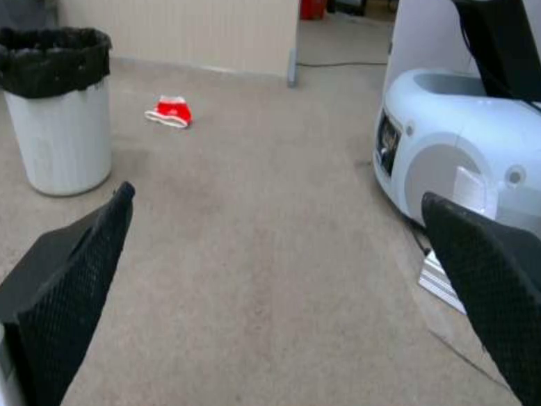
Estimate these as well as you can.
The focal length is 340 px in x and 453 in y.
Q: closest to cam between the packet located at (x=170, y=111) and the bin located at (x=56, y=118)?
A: bin
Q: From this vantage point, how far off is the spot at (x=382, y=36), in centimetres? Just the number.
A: 314.7
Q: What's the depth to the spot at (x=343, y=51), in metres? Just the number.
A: 2.386
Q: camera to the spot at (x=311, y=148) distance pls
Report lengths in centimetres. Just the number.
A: 110.7
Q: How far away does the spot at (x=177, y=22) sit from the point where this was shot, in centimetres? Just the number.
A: 163.2
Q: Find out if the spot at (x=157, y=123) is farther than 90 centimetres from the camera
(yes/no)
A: Yes
